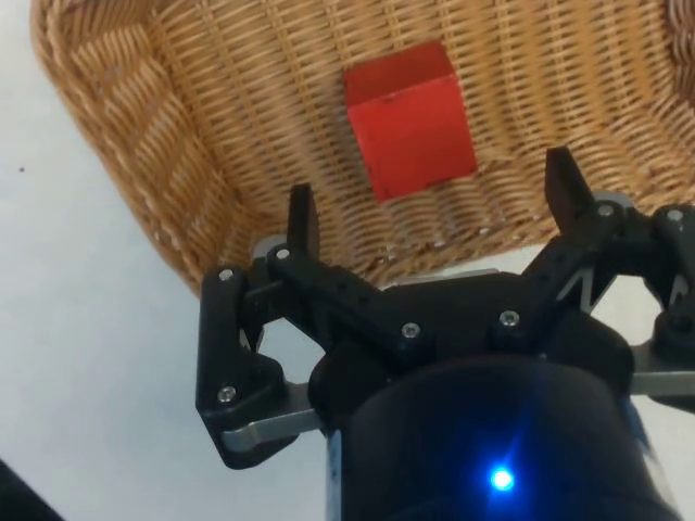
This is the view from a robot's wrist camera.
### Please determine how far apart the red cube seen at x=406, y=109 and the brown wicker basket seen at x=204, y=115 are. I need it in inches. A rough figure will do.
4 in.

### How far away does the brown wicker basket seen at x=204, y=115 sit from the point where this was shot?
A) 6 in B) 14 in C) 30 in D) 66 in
B

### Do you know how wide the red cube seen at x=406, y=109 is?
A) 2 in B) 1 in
A

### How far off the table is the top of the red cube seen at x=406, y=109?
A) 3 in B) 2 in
B

